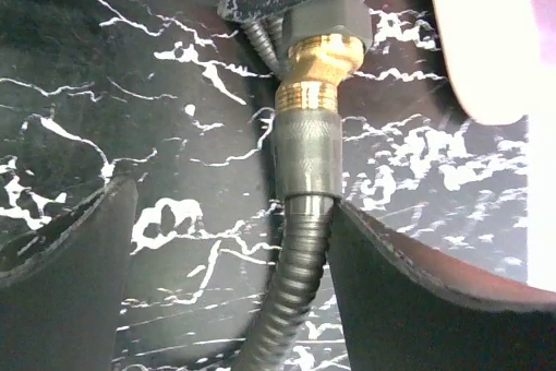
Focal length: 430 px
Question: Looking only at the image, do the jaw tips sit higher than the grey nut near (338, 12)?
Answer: No.

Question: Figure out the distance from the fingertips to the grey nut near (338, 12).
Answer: 0.072 metres.

